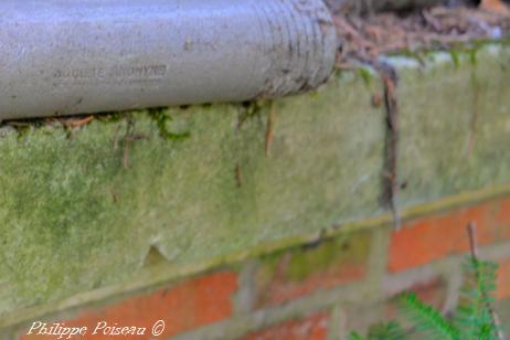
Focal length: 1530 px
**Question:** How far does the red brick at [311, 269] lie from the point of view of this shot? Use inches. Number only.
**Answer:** 58.0

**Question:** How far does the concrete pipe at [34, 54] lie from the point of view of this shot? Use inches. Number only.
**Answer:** 46.5

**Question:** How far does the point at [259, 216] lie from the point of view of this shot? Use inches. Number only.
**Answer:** 53.8

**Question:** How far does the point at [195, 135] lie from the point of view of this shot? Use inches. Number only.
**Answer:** 51.1

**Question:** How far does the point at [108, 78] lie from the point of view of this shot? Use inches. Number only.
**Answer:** 47.8

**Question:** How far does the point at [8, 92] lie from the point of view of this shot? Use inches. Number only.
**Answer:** 46.6

